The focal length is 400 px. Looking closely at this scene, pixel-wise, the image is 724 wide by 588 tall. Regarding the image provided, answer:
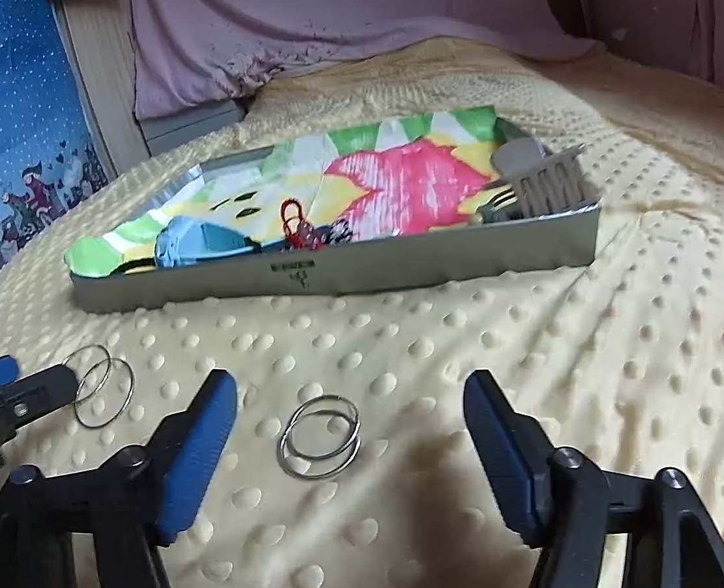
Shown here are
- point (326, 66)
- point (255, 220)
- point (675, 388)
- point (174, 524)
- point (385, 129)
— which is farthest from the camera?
point (326, 66)

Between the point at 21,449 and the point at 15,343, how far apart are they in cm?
11.9

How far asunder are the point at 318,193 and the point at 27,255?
361mm

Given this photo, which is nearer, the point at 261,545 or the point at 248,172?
the point at 261,545

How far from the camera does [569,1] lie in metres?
1.185

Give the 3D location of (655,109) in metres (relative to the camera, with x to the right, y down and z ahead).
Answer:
(0.618, -0.370, 0.602)

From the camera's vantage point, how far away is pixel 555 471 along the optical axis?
7.0cm

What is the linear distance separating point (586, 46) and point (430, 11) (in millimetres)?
624

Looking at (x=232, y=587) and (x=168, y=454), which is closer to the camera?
(x=168, y=454)

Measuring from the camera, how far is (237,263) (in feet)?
0.662

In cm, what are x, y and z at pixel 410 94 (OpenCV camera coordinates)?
(9.7, -38.3, 70.3)

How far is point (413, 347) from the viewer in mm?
165

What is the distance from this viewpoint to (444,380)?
14.8cm

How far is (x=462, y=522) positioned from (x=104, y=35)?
67.06 inches

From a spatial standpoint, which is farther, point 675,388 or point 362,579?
point 675,388

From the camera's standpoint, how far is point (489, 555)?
0.089 metres

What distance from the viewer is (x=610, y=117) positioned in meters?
0.584

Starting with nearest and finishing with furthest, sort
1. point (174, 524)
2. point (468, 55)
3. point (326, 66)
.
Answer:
point (174, 524) < point (468, 55) < point (326, 66)

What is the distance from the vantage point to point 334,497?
0.119 metres

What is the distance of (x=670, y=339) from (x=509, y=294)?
0.265 feet

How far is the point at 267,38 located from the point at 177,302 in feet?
4.571

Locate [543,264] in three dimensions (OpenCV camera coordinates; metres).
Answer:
(0.093, -0.014, 0.190)

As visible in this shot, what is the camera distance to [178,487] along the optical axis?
0.224ft
